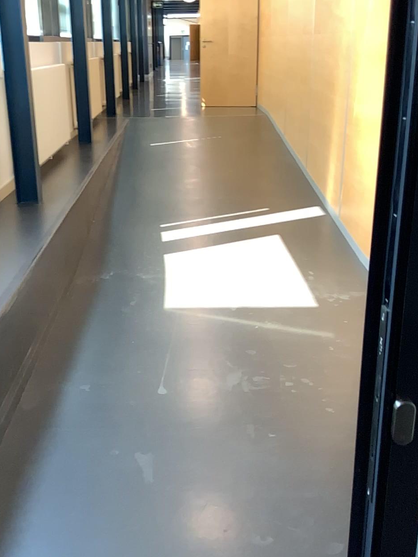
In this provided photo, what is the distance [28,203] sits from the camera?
4792 mm

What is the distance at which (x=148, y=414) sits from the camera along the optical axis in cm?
305

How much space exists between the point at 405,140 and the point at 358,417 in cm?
44

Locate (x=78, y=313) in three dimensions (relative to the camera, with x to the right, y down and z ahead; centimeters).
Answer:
(-77, 21, 414)

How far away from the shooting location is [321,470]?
2660mm

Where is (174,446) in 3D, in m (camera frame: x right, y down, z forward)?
(-0.13, 0.67, 2.79)

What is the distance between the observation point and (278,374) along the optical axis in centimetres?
342

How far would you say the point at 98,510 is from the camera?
2399 millimetres

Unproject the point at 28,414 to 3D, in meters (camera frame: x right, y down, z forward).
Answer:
(-0.78, 0.59, 3.03)

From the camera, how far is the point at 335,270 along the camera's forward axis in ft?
16.0

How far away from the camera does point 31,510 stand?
7.85 feet

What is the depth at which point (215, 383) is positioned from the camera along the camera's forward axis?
3.32m

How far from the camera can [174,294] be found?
4451 mm

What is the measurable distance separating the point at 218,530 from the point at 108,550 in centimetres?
37

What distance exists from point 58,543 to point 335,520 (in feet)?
3.00
